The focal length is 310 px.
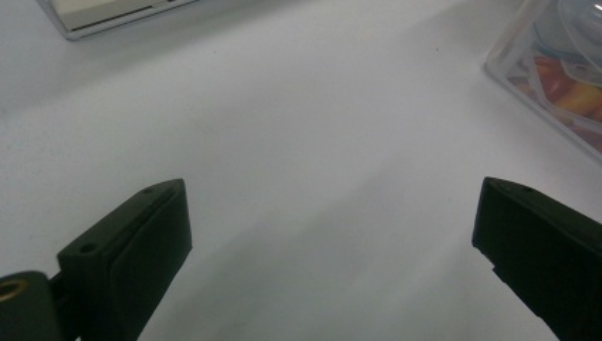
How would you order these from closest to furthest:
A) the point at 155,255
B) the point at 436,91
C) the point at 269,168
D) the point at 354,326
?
the point at 155,255, the point at 354,326, the point at 269,168, the point at 436,91

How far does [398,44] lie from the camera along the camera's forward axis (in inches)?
7.94

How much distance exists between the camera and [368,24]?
0.21 meters

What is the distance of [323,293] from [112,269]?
0.09 meters

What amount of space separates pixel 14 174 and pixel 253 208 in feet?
0.36

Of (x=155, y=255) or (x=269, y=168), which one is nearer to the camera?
(x=155, y=255)

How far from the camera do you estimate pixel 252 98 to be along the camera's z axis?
169 millimetres

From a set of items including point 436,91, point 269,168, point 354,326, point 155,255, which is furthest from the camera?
point 436,91

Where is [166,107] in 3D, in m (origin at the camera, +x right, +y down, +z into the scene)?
(-0.071, -0.033, 0.161)

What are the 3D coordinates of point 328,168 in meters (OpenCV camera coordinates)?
(0.013, -0.001, 0.153)

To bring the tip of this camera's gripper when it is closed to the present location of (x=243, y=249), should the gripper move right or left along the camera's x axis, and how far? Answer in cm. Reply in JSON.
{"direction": "left", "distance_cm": 3.4}

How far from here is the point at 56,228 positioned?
12.8 cm

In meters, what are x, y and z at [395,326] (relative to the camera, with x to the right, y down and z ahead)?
(0.037, 0.062, 0.122)

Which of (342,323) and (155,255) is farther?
(342,323)

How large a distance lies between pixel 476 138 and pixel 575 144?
0.06 m

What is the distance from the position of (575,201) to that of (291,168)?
0.15 meters

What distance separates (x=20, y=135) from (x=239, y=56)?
0.12 m

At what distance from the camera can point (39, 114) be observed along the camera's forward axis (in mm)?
154

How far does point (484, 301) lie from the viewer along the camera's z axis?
0.13 metres

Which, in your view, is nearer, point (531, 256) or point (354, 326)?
point (531, 256)

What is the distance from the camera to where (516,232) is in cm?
7.8

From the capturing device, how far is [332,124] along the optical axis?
0.17m

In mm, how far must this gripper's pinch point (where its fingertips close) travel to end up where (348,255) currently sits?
37

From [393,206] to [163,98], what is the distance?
13.1 centimetres

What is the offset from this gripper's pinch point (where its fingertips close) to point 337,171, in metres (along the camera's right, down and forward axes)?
(0.008, -0.007, 0.039)

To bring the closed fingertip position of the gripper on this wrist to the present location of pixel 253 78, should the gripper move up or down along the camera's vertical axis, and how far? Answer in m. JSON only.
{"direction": "up", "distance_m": 0.060}

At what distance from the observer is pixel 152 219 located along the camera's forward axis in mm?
69
